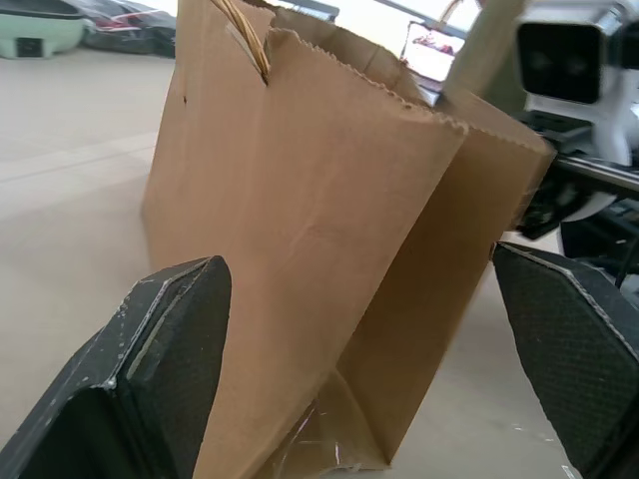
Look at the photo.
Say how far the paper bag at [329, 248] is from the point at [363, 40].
11.8 cm

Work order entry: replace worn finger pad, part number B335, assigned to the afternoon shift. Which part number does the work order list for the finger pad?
Part number B335

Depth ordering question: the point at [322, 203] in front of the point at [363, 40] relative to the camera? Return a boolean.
true

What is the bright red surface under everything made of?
The surface isn't bright red; it is a pale, whitish grey, and its material isn't clear.

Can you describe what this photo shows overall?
A brown paper bag with a twisted cord handle stands on a pale, smooth surface, between two dark gripper fingers. Behind it on the right is some white and black equipment, and a light green object and a dark bundle sit at the upper left. The background is bright and blurry.

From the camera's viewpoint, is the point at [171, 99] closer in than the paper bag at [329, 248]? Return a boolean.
false

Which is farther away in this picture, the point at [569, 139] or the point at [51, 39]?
the point at [51, 39]

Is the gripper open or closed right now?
The gripper is open, with its two fingers spread wide apart.

